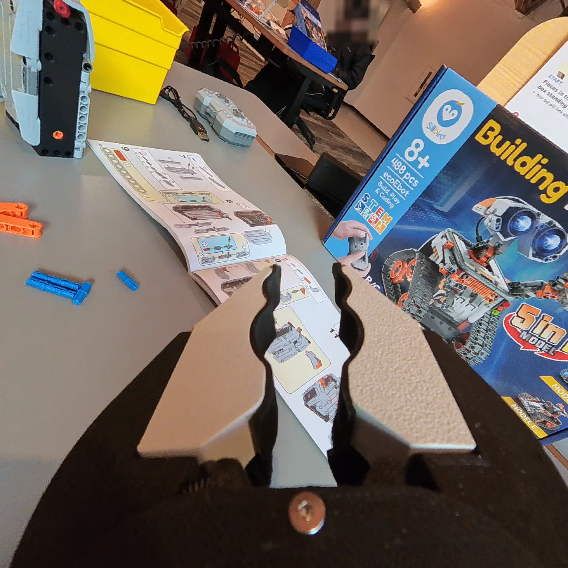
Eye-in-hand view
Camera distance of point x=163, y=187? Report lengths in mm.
Estimated at 324 mm.

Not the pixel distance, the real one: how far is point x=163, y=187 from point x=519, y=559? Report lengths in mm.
347 mm or so.

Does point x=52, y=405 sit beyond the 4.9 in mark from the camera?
Yes

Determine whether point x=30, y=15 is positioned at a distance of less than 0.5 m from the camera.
Yes

